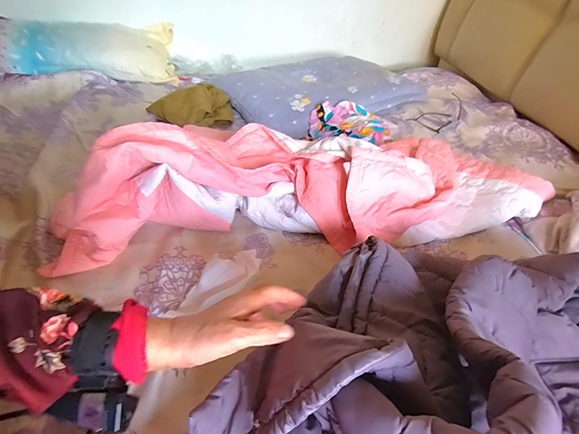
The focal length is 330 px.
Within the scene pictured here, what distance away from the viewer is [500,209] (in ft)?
2.50

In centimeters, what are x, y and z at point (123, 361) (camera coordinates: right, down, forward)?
(-14.4, 12.6, 28.7)

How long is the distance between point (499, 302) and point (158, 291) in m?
0.54

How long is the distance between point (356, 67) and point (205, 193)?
972 millimetres

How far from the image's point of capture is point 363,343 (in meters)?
0.30

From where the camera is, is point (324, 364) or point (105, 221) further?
point (105, 221)

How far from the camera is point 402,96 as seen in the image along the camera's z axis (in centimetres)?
121.2

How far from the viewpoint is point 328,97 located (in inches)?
42.40

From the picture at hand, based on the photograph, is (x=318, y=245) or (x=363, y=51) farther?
(x=363, y=51)

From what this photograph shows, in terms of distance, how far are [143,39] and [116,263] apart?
102.6 centimetres

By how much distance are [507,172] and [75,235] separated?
0.96m

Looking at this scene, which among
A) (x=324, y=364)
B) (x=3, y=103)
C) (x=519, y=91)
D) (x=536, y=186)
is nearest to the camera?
(x=324, y=364)

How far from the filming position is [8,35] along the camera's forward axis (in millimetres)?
1084

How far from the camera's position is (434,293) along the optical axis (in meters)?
0.54

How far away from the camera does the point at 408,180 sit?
2.330ft

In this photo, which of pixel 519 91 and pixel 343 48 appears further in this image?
pixel 343 48

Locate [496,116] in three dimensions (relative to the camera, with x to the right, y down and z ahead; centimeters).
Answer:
(71.8, -34.7, 115.7)

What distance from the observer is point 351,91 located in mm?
1150

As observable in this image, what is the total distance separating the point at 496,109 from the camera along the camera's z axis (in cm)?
119.1

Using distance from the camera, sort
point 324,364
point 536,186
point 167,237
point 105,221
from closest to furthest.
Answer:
point 324,364 < point 105,221 < point 167,237 < point 536,186

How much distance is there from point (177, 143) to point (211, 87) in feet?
1.50

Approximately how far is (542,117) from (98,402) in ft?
4.56

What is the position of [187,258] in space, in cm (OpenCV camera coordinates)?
(-19.9, 8.1, 65.0)
